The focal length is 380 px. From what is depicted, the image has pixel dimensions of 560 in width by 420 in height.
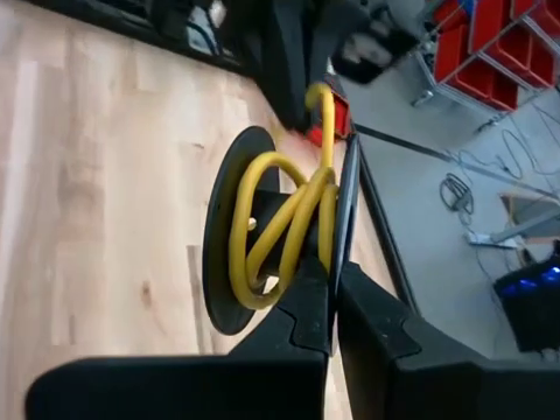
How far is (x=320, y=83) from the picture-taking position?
19.8 centimetres

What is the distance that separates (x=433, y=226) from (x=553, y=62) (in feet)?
6.490

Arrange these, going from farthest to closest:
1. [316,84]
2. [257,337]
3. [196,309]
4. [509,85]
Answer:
[509,85], [196,309], [316,84], [257,337]

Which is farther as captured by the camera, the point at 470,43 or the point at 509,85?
the point at 509,85

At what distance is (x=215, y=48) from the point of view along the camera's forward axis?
0.624 meters

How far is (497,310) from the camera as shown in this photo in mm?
2292

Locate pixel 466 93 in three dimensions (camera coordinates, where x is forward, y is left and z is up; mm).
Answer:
(3033, -1528, 951)

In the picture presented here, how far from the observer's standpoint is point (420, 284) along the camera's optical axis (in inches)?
78.58

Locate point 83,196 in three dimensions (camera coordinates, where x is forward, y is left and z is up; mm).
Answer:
(416, 211, 14)

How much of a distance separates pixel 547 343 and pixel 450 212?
3.114 ft

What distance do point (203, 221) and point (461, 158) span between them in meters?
3.071

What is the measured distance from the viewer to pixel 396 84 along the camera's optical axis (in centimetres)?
300.3

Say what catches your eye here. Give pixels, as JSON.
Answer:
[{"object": "yellow cord", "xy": [275, 222]}, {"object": "black spool", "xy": [217, 233]}]

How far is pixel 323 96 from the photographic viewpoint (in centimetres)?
19.7

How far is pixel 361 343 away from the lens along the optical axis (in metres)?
0.075

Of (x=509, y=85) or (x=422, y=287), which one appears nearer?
(x=422, y=287)

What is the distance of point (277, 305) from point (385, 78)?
3.186 m

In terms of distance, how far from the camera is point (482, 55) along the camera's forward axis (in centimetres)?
269.3
